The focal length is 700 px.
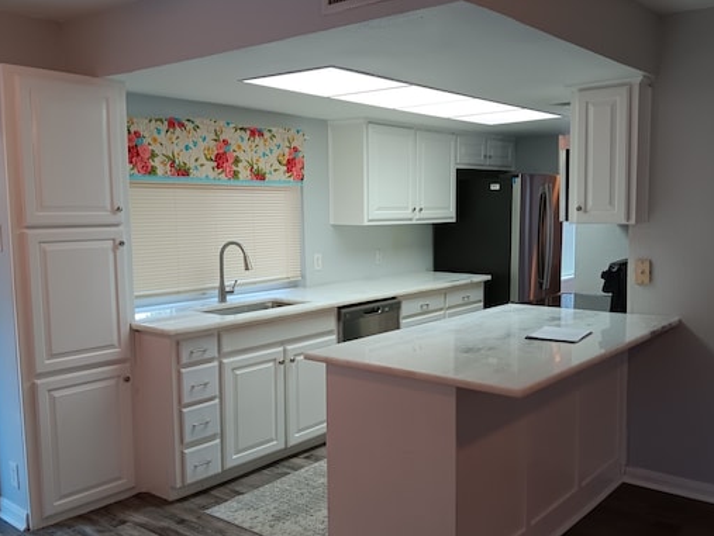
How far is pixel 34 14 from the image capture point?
3505 mm

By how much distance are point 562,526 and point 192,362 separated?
6.34 ft

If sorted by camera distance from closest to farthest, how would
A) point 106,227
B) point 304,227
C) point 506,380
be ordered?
point 506,380 < point 106,227 < point 304,227

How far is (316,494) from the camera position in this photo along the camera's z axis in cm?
356

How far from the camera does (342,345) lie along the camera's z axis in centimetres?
290

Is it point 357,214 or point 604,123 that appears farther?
point 357,214

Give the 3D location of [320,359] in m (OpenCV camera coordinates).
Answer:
(-0.14, 0.35, 2.69)

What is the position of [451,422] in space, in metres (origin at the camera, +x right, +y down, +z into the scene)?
(0.33, 0.54, 2.41)

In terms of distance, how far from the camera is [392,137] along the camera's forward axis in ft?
16.7

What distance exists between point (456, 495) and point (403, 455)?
25cm

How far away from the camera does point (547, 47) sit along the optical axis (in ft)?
9.06

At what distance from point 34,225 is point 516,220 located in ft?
11.6

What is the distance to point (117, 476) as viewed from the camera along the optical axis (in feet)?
11.7

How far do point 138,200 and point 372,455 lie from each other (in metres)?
2.14

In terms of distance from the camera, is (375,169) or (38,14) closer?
(38,14)

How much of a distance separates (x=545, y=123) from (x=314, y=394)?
8.60 ft

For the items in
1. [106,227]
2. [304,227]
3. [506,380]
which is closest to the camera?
[506,380]

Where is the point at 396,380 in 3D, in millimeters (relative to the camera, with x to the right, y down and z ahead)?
(144, 411, 2551)

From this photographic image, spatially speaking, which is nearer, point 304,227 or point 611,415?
point 611,415

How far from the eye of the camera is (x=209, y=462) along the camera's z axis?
365cm

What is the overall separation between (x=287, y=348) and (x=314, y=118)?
176cm

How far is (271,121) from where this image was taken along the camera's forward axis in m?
4.64

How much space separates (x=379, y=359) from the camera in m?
2.60
